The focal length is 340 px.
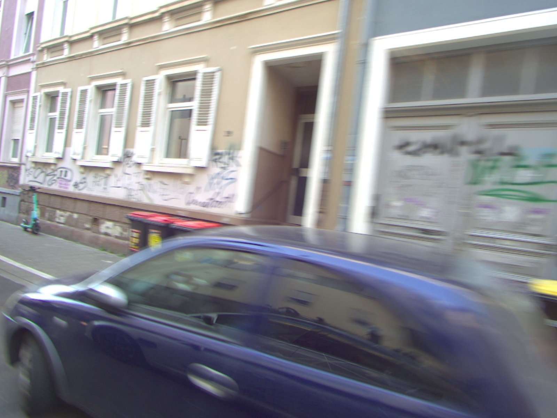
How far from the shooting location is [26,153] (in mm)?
10196

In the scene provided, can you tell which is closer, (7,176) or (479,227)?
(479,227)

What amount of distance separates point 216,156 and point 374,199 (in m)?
3.00

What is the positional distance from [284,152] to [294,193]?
82cm

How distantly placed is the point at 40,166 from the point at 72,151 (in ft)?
6.29

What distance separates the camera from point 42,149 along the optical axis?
10149mm

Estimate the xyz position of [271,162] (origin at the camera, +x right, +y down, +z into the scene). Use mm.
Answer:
(-139, -844, 6557)

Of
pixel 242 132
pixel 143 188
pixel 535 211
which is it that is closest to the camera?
pixel 535 211

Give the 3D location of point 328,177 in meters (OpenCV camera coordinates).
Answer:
(0.74, -0.44, 5.10)

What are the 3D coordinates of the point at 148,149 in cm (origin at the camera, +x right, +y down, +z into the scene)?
(-280, -122, 734)

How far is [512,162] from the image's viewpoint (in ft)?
13.8

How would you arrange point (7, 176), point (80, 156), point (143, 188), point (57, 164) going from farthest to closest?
point (7, 176) → point (57, 164) → point (80, 156) → point (143, 188)

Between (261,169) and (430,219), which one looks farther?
(261,169)

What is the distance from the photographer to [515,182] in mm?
4188

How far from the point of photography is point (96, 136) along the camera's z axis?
28.9 ft

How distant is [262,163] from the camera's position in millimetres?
6325

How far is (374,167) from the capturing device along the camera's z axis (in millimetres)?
4937

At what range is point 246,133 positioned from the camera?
20.0 ft

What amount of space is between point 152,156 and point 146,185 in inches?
24.5

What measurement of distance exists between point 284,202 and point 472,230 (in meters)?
3.51

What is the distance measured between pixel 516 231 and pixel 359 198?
6.20 ft

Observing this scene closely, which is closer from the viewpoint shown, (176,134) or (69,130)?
(176,134)

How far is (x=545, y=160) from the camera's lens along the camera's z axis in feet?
13.3
